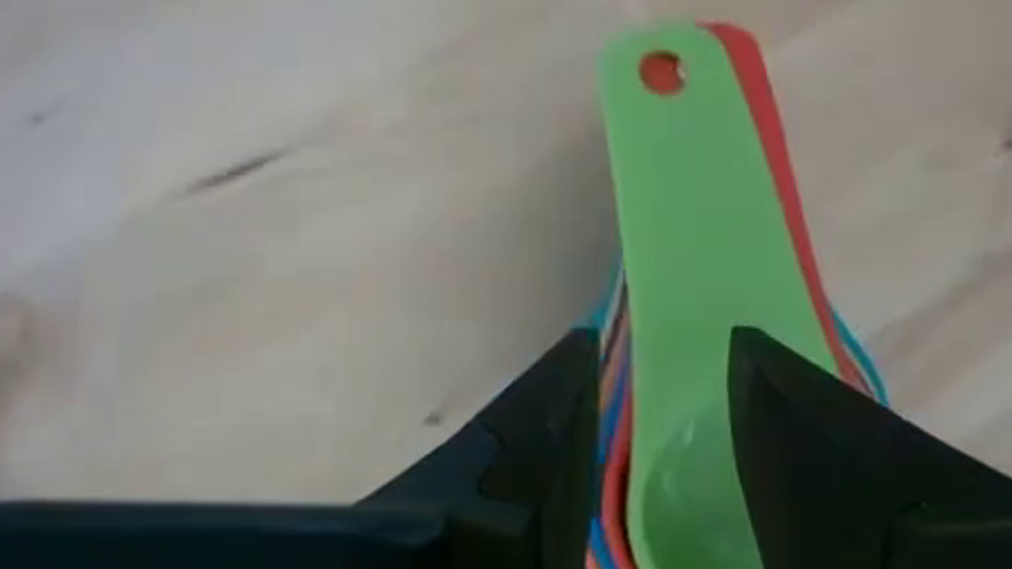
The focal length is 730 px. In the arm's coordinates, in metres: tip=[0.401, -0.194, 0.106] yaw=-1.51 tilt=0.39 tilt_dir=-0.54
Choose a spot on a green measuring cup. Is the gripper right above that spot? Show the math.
Green measuring cup: at (709, 255)
Where the gripper would land: (543, 283)
Error right in the picture ≈ 0.019 m
Error up in the picture ≈ 0.013 m
Picture right, in the arm's axes = (cos(yaw), sin(yaw)) = (cos(-1.51), sin(-1.51)) = (0.061, -0.998)
Picture up, in the arm's axes = (-sin(yaw), cos(yaw)) = (0.998, 0.061)
Move = error right × picture right + error up × picture up = 0.019 × (0.061, -0.998) + 0.013 × (0.998, 0.061) = (0.014, -0.018) m
New position = tip + move = (0.401, -0.194) + (0.014, -0.018) = (0.415, -0.212) m
Length of the move = √(0.014² + (-0.018)²) = 0.023 m
Lined up (within 0.02 m)? 0.023 ≥ 0.02, so no
